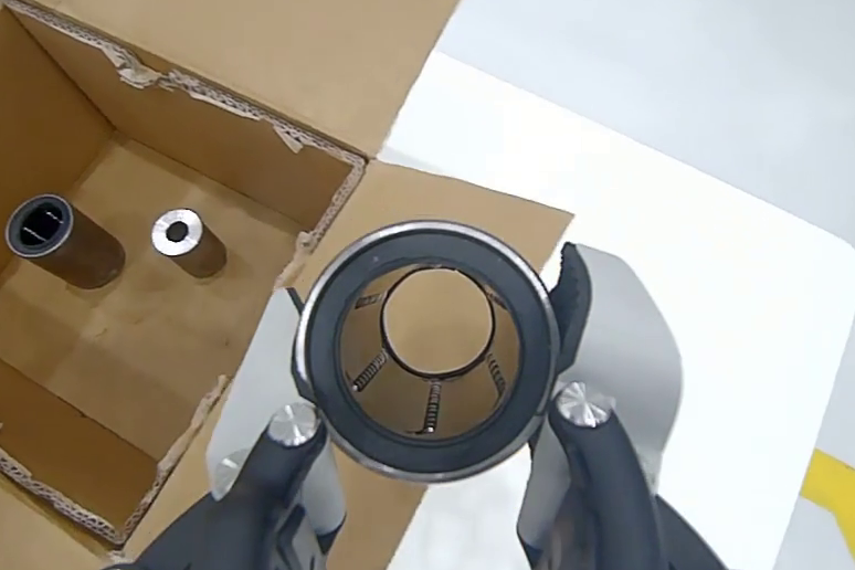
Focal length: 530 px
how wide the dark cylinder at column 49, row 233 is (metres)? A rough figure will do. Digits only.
0.05
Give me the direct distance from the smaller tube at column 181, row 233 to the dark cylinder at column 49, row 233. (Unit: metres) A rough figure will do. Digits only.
0.10
